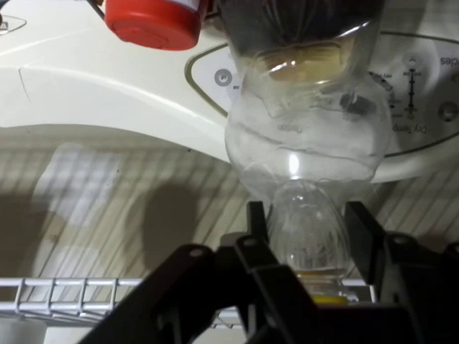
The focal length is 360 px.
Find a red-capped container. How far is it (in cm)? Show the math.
Location: (155, 23)
Edges: (107, 25), (201, 25)
Size in pixels = 201 − 107 = 94 px
Real size ≈ 6.2 cm
Depth = focal length × real size / size in pixels = 360 × 6.2 / 94 = 23.7 cm
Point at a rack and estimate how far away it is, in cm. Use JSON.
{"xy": [64, 302], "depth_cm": 28.3}
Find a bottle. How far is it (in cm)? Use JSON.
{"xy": [308, 134], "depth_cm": 18.0}
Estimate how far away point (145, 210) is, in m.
0.676
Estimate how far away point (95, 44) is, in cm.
37.8
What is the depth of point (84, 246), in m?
0.652
